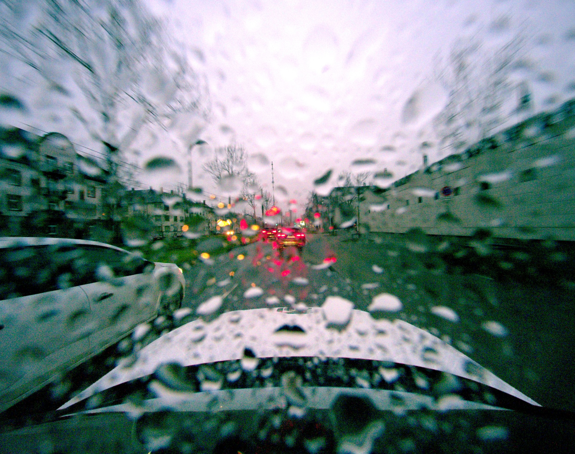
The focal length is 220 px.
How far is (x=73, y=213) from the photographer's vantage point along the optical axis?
3648cm

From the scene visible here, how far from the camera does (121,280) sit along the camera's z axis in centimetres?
266

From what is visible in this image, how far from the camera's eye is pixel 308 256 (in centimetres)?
1291

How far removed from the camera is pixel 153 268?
328cm

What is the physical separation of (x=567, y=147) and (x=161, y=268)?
16092mm

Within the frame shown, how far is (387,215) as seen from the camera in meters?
28.6

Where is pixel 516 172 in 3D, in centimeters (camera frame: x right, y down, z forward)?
(1236, -289, 1183)

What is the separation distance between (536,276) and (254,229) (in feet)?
98.6

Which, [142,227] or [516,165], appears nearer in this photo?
[516,165]

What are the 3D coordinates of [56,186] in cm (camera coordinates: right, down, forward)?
(-3728, -613, 3407)

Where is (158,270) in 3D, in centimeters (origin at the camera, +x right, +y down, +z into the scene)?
(-192, 64, 312)

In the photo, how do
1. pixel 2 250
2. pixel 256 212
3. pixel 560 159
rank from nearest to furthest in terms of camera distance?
pixel 2 250
pixel 560 159
pixel 256 212

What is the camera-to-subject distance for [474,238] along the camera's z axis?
46.1 feet

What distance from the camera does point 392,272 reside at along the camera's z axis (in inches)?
253

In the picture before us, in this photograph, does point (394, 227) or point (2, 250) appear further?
point (394, 227)

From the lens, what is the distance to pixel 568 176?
9.56 metres

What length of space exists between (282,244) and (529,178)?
13.5 m

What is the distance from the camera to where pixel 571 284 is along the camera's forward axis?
4.26m

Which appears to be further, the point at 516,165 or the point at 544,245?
the point at 516,165

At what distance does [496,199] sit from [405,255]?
29.1 feet

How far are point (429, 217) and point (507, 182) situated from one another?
7.58 metres

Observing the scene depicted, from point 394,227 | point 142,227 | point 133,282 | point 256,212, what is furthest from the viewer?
point 142,227

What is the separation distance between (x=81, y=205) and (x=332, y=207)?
43466mm
